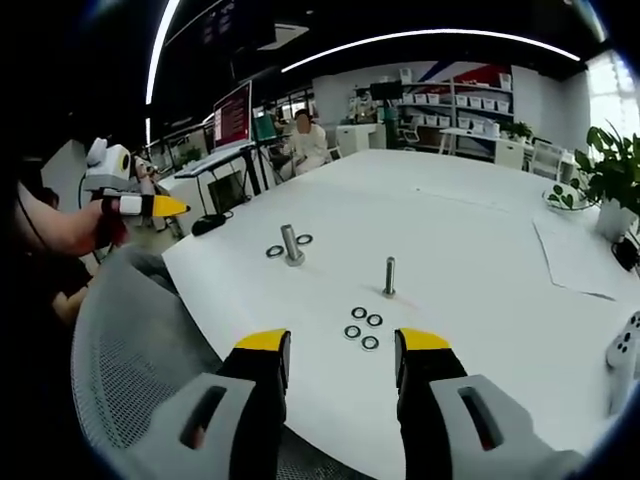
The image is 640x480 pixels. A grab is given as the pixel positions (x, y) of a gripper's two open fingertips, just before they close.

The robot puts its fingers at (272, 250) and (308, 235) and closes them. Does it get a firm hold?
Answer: Yes

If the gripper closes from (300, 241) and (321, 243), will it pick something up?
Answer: No

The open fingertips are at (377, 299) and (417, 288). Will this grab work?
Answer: No

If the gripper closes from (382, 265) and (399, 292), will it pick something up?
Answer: Yes

